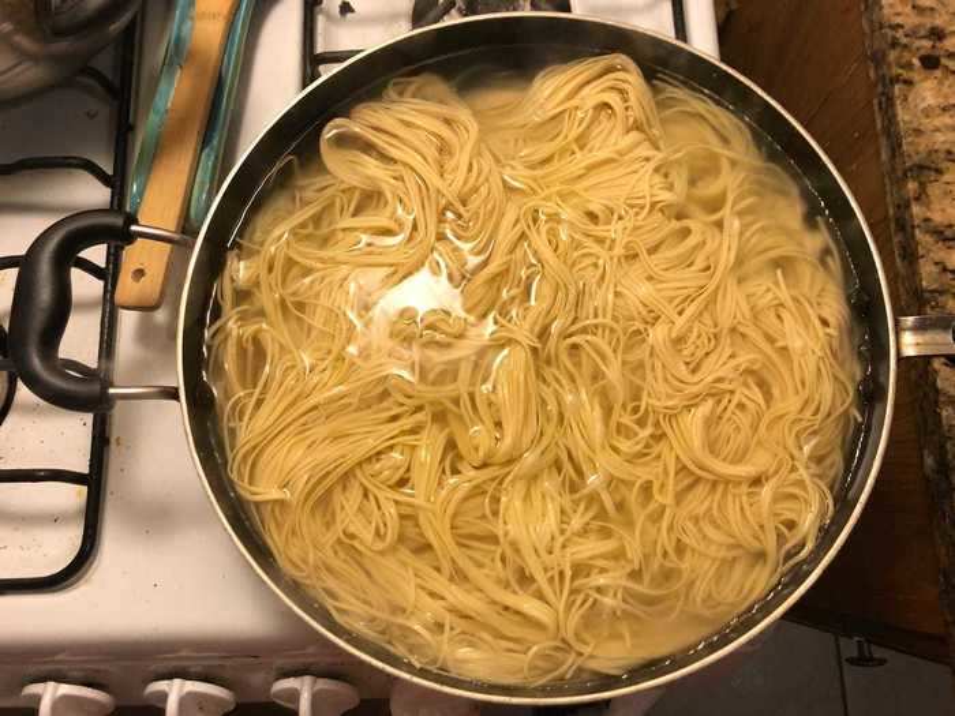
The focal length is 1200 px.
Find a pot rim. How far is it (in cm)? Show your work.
Location: (596, 693)
Edge pixels: (193, 458), (891, 338)
Size in pixels = √((891 − 193)² + (458 − 338)²) = 708 px
Actual size ≈ 31.7 cm
Depth = focal length × actual size ÷ size in pixels = 1200 × 31.7 ÷ 708 = 53.7 cm
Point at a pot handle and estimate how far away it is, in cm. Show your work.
Location: (56, 308)
Edge pixels: (59, 407), (81, 212)
Size in pixels = √((81 − 59)² + (407 − 212)²) = 196 px
Actual size ≈ 8.7 cm
Depth = focal length × actual size ÷ size in pixels = 1200 × 8.7 ÷ 196 = 53.3 cm
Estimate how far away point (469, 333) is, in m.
0.603
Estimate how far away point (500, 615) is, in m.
0.578
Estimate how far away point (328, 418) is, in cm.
60.1
